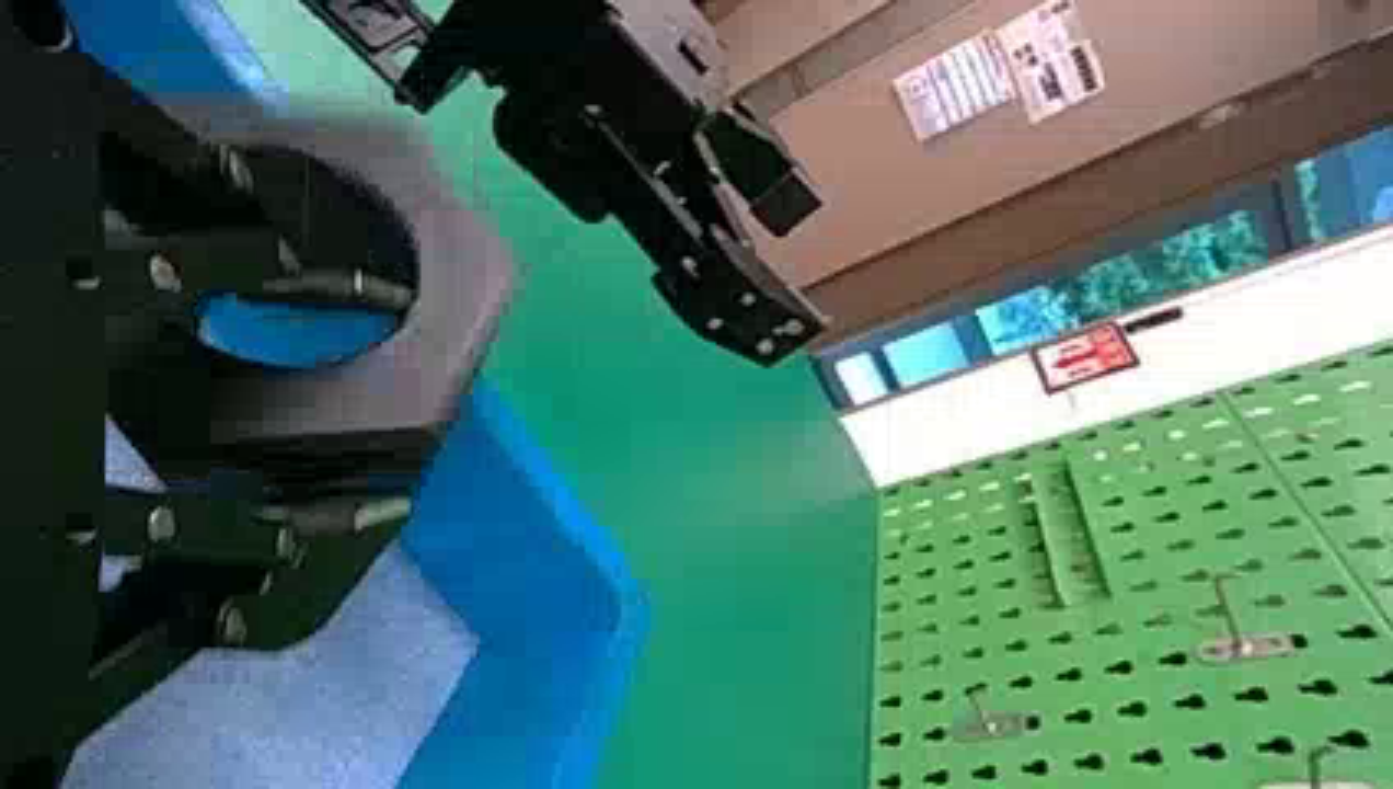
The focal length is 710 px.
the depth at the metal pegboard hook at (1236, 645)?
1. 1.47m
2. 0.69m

2

